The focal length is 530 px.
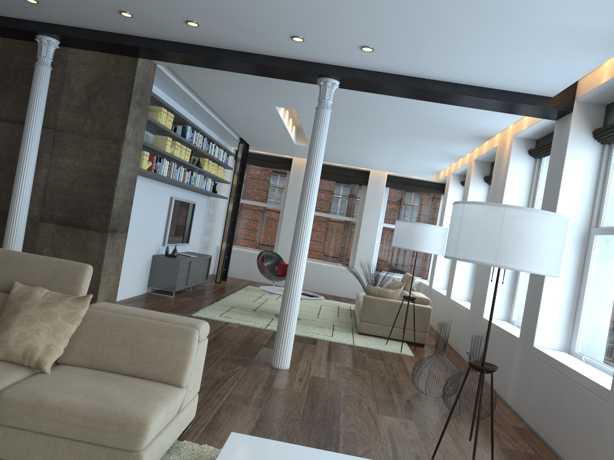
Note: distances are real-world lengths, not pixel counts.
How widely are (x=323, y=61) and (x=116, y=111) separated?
232cm

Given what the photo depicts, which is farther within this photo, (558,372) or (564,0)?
(558,372)

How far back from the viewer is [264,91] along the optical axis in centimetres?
661

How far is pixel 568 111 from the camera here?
16.3 ft

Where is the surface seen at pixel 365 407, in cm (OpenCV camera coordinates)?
(49, 149, 446)

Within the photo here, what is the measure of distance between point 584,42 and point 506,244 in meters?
1.71

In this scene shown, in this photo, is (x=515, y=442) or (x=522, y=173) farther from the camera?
(x=522, y=173)

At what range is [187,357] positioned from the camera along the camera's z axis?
308cm

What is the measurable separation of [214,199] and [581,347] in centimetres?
828

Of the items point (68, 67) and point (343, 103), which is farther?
point (343, 103)

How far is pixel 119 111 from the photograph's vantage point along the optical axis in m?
5.69

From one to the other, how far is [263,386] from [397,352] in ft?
9.23

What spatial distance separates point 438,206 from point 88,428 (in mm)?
10898

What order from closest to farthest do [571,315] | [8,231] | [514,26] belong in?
[514,26]
[571,315]
[8,231]

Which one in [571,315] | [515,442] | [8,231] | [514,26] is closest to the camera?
[514,26]

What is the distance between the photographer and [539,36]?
12.2 feet

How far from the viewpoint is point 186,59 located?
541 cm

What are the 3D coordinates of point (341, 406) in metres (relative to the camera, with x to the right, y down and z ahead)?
(0.28, 1.46, 4.37)

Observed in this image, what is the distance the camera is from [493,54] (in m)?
4.19

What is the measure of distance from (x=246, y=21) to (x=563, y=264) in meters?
3.58

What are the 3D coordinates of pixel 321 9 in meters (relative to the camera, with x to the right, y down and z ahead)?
(0.10, -1.61, 3.90)

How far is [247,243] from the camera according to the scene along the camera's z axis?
12760mm

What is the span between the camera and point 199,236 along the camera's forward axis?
10844 mm
